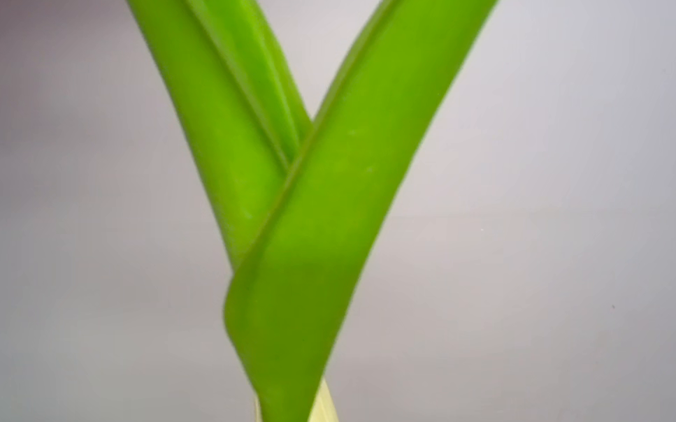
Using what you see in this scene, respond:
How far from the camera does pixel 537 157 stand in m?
0.398

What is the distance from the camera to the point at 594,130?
1.296ft

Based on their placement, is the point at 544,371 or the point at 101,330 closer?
the point at 101,330

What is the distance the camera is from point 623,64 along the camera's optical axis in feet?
1.252

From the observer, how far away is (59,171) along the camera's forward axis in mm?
381

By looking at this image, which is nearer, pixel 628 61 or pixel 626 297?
pixel 628 61

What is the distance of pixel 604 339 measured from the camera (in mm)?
455

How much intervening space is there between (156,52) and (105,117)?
0.337m

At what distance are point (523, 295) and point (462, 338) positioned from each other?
64 mm

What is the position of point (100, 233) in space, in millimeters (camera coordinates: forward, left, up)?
(401, 215, -20)

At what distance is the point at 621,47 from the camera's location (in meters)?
0.378

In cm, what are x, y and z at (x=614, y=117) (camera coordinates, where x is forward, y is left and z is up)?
(39.2, -20.5, 6.4)

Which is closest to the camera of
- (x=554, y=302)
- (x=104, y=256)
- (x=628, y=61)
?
(x=628, y=61)

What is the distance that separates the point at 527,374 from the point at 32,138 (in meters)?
0.488

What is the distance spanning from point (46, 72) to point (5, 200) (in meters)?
0.118

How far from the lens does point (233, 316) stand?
0.243 feet

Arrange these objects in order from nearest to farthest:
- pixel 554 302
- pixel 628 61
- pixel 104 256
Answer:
pixel 628 61
pixel 104 256
pixel 554 302

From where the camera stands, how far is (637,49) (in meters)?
0.379

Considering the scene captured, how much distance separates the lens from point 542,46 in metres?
0.373

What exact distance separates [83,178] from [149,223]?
6.5 cm

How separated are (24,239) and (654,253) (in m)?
0.552

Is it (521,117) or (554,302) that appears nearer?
(521,117)

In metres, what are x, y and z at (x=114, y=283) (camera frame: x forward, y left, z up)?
(0.417, 0.212, -0.065)
